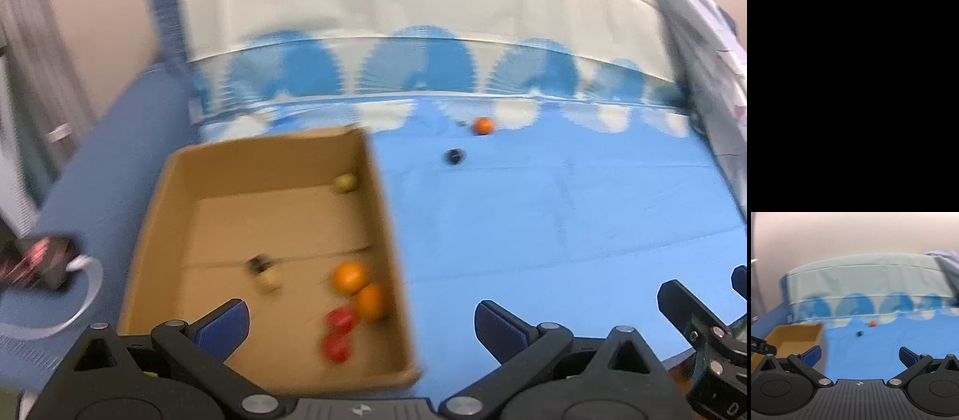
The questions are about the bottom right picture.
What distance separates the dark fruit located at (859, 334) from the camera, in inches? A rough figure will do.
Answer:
Roughly 25 in
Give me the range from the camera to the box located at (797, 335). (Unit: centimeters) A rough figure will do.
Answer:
Roughly 57 cm
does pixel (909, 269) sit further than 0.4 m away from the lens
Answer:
Yes
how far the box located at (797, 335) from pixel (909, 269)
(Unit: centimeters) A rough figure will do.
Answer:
Roughly 84 cm
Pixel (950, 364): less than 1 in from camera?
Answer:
No
